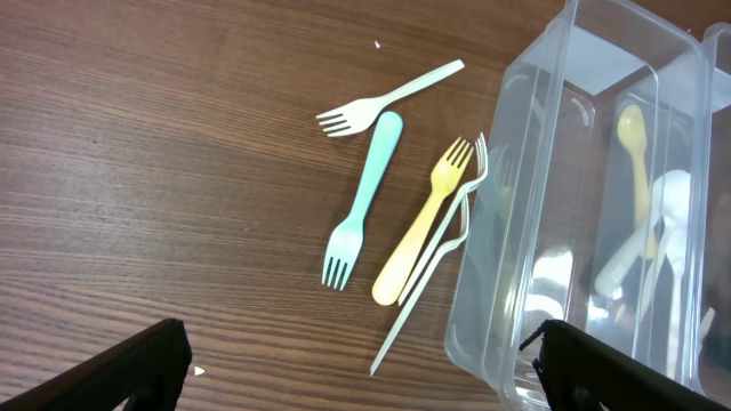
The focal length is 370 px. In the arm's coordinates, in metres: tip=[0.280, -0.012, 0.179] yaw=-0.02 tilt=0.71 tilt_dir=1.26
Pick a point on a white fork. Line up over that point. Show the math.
White fork: at (354, 115)
Where the gripper would land: (301, 303)
Gap right in the picture ≈ 0.037 m
Gap up in the picture ≈ 0.156 m
Picture right, in the arm's axes = (cos(yaw), sin(yaw)) = (cos(-0.02), sin(-0.02)) = (1.000, -0.020)
Picture up, in the arm's axes = (-sin(yaw), cos(yaw)) = (0.020, 1.000)
Move = gap right · picture right + gap up · picture up = 0.037 · (1.000, -0.020) + 0.156 · (0.020, 1.000) = (0.040, 0.155) m
Target = tip + move = (0.280, -0.012) + (0.040, 0.155) = (0.320, 0.143) m
Length of the move = √(0.040² + 0.155²) = 0.160 m
Already lined up (within 0.02 m)? 0.160 ≥ 0.02, so no
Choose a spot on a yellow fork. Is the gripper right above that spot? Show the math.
Yellow fork: at (448, 171)
Where the gripper would land: (301, 303)
Gap right in the picture ≈ 0.122 m
Gap up in the picture ≈ 0.112 m
Picture right, in the arm's axes = (cos(yaw), sin(yaw)) = (cos(-0.02), sin(-0.02)) = (1.000, -0.020)
Picture up, in the arm's axes = (-sin(yaw), cos(yaw)) = (0.020, 1.000)
Move = gap right · picture right + gap up · picture up = 0.122 · (1.000, -0.020) + 0.112 · (0.020, 1.000) = (0.124, 0.110) m
Target = tip + move = (0.280, -0.012) + (0.124, 0.110) = (0.404, 0.098) m
Length of the move = √(0.124² + 0.110²) = 0.166 m
Lined up (within 0.02 m)? 0.166 ≥ 0.02, so no
